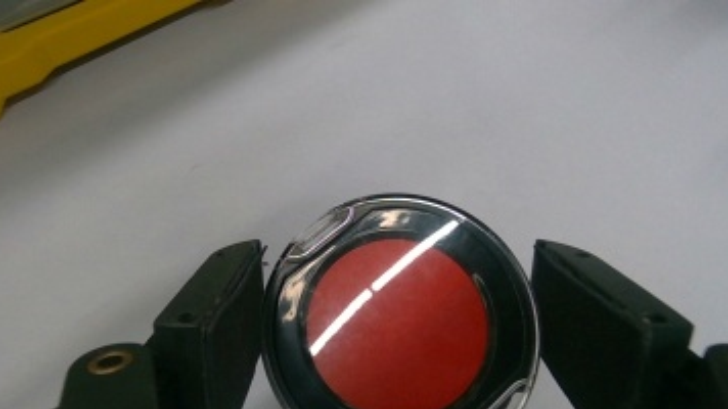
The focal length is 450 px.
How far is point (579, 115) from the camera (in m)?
0.210
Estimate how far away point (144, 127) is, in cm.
19.9
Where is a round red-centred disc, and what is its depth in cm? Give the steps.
Location: (399, 332)
Edges: (307, 330), (487, 330)
Span in the image = 487 - 307 = 180 px
Actual span ~ 3.4 cm
Depth = focal length * actual span / span in the image = 450 * 3.4 / 180 = 8.5 cm
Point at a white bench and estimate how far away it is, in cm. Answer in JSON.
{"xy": [551, 123], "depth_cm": 20.7}
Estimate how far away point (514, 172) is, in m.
0.193
